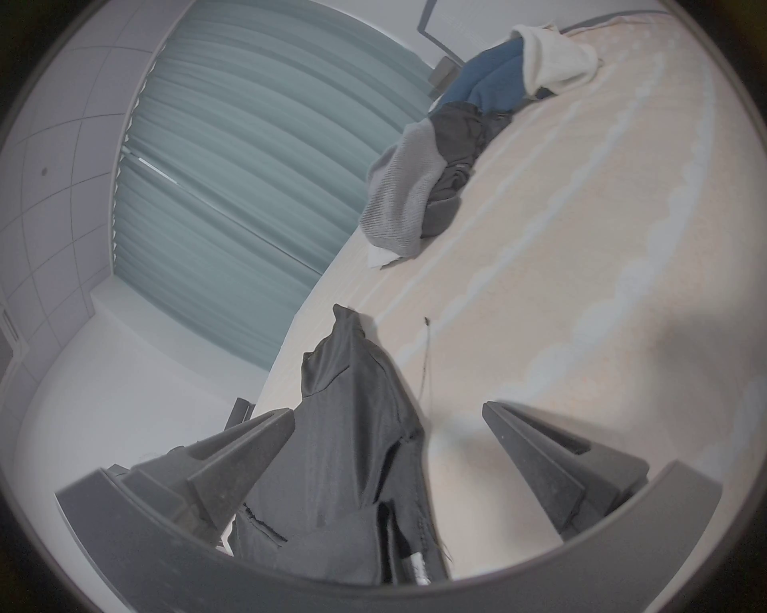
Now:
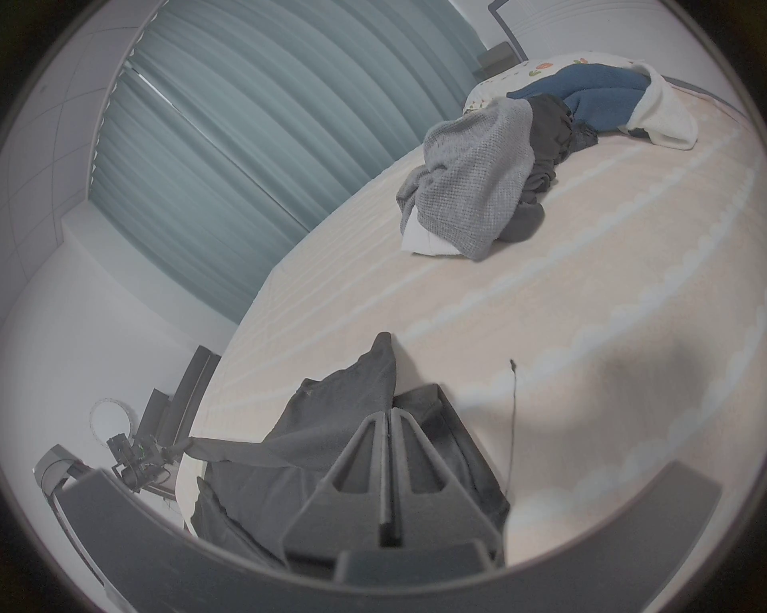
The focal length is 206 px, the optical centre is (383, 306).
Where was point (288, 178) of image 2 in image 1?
[293, 232]
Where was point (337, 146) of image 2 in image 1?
[328, 195]
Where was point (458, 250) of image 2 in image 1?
[397, 254]
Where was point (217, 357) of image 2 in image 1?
[254, 405]
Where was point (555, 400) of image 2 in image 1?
[455, 336]
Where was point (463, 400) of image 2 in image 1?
[401, 359]
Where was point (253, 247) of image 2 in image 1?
[274, 299]
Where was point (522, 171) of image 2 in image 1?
[428, 177]
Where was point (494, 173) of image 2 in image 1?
[402, 188]
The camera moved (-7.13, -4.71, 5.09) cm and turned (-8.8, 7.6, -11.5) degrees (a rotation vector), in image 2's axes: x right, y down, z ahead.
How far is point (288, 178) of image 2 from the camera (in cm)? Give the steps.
Match in image 1: (293, 232)
Lens distortion: too large to triangulate
Depth ≈ 117.5 cm
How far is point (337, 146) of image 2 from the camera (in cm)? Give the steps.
Match in image 1: (328, 195)
Lens distortion: too large to triangulate
Depth ≈ 105.7 cm
